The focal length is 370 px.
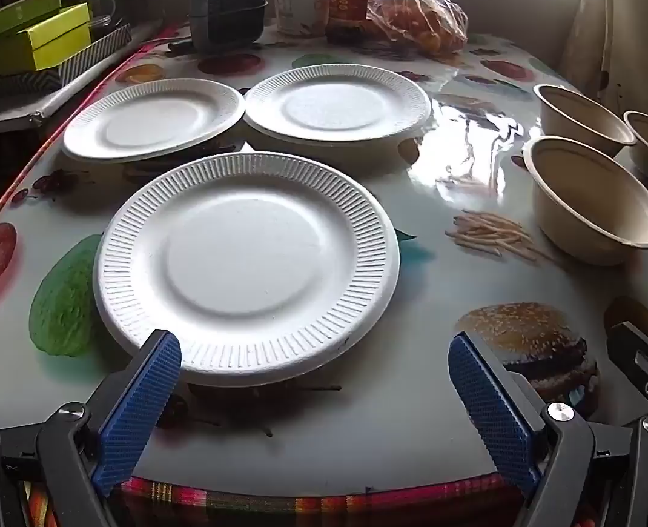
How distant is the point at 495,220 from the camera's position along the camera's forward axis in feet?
0.81

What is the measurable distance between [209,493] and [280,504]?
0.03m

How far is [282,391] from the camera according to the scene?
162mm

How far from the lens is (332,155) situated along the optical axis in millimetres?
283

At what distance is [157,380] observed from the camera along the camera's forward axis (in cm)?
9.0

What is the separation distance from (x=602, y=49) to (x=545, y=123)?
0.61 metres

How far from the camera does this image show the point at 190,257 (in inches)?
8.16

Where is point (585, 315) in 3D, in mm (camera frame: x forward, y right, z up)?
(195, 168, -37)

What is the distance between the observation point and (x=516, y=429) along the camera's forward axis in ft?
0.22

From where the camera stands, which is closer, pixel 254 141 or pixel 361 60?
pixel 254 141

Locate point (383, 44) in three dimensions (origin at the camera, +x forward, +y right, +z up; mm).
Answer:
(516, 99, 347)

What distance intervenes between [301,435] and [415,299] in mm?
95

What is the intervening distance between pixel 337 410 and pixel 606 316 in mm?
186

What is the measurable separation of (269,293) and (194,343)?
0.161ft

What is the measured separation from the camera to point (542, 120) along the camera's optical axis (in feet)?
1.06

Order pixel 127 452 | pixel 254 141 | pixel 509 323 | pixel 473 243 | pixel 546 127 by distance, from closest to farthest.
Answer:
pixel 127 452
pixel 509 323
pixel 473 243
pixel 254 141
pixel 546 127

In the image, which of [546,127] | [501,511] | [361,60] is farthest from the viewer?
[361,60]

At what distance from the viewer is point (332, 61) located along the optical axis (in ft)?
1.43

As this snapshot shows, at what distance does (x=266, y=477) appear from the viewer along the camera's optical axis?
136 mm

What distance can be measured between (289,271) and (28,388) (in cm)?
16.3

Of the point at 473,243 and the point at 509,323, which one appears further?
the point at 473,243

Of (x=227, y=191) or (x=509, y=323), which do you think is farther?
(x=227, y=191)

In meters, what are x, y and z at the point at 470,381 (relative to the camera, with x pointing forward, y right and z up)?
(0.094, 0.040, -0.033)
